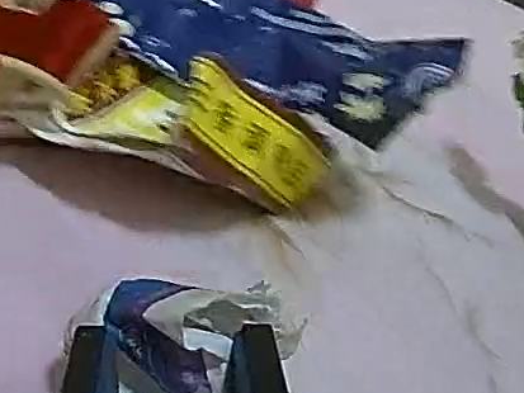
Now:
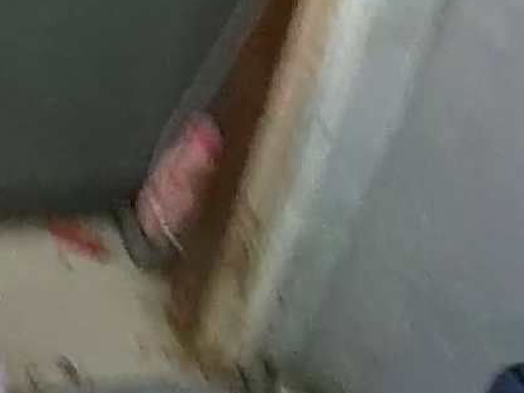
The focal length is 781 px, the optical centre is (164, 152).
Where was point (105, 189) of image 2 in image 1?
hidden
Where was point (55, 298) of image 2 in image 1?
hidden
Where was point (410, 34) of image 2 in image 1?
out of view
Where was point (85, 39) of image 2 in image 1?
out of view
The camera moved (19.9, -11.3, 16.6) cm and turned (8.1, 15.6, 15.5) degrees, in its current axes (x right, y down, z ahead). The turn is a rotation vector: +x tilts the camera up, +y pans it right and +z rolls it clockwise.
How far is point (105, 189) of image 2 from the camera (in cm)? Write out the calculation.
Match in image 1: hidden, so can't triangulate
Depth ≈ 132.3 cm
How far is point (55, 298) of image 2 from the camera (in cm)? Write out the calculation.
Match in image 1: hidden, so can't triangulate
Depth ≈ 115.1 cm
